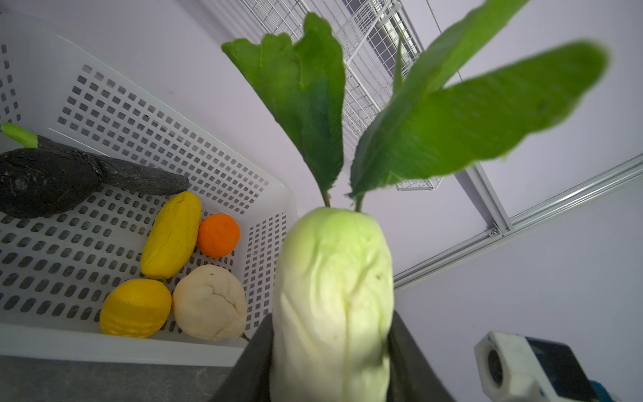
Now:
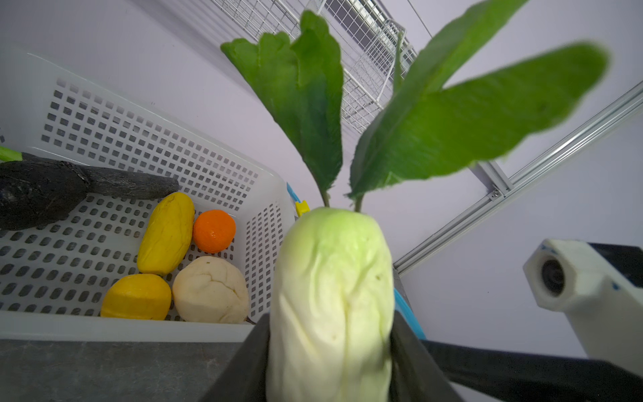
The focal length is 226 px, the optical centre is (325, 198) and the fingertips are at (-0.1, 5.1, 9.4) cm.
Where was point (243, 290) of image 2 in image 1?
[242, 305]
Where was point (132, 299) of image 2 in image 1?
[134, 307]
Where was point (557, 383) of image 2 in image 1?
out of view
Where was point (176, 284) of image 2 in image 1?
[177, 293]
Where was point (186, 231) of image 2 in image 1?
[192, 235]
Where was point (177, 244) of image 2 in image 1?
[183, 249]
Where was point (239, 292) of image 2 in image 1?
[239, 307]
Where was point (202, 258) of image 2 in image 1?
[206, 268]
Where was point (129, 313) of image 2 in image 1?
[129, 319]
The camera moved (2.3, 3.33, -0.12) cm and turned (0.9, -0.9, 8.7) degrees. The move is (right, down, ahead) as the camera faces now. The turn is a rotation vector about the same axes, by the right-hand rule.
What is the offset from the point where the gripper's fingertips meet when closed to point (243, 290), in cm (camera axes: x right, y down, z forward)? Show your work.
Match in image 1: (242, 305)
Lens distortion: small
With the camera's turn undone = (242, 305) rotated by (-0.9, 0.9, -8.7) degrees = (263, 320)
Parallax in y = 320 - 290 = 30 px
Pixels from centre = 320 - 198 = 122 px
Depth = (focal length * move down - pixels from centre * move ahead) / parallax = (226 * 3.33 - 122 * (-0.12)) / 30 = (752.58 - (-14.64)) / 30 = 767.22 / 30 = 25.6 cm
Right of the camera ≈ -9.3 cm
Down from the camera ≈ 9.8 cm
From the fingertips = (right, down, depth) - fingertips = (-9.3, 9.8, 25.6) - (-0.1, 5.1, 9.4) = (-9.2, 4.7, 16.2) cm
Is that point where the fingertips would close? no
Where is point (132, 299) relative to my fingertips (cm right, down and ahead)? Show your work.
Match in image 1: (134, 307)
Lens distortion: small
With the camera's turn undone = (134, 307) rotated by (-0.9, 0.9, -8.7) degrees = (157, 337)
Parallax in y = 337 - 299 = 38 px
Pixels from centre = 337 - 198 = 139 px
Depth = (focal length * move down - pixels from centre * move ahead) / parallax = (226 * 3.33 - 139 * (-0.12)) / 38 = (752.58 - (-16.68)) / 38 = 769.26 / 38 = 20.2 cm
Right of the camera ≈ -17.3 cm
Down from the camera ≈ 8.6 cm
From the fingertips = (right, down, depth) - fingertips = (-17.3, 8.6, 20.2) - (-0.1, 5.1, 9.4) = (-17.2, 3.5, 10.8) cm
Is that point where the fingertips would close? no
